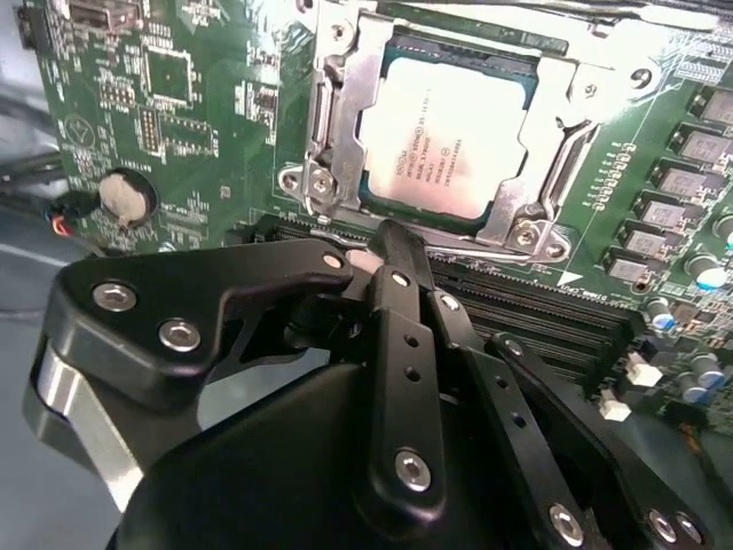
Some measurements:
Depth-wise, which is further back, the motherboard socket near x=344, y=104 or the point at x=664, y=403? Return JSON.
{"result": "point at x=664, y=403"}

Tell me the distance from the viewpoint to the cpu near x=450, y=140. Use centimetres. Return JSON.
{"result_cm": 13.5}

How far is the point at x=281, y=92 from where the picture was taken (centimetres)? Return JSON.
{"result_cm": 14.6}

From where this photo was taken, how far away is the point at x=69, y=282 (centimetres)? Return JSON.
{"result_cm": 6.8}

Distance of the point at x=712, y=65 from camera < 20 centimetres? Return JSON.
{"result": true}

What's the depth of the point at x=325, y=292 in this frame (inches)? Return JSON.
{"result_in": 4.2}

